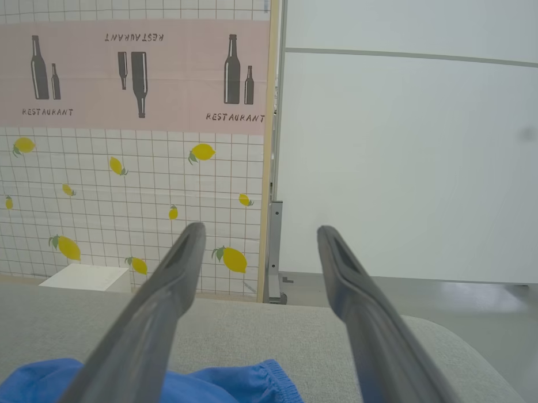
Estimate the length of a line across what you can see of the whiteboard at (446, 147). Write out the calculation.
Physical size ≈ 76.3 cm
Edge pixels: (439, 279), (451, 61)
Apparent size = √((451 - 439)² + (279 - 61)²) = 218 px
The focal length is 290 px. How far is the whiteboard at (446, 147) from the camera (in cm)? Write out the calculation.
Depth = focal length · physical size / apparent size = 290 · 76.3 / 218 = 101.5 cm
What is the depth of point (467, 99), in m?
0.91
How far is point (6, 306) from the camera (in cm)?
41.1
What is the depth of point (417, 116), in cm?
93.5
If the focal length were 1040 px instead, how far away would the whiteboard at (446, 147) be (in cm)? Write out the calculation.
Depth = focal length · physical size / apparent size = 1040 · 76.3 / 218 = 364.0 cm
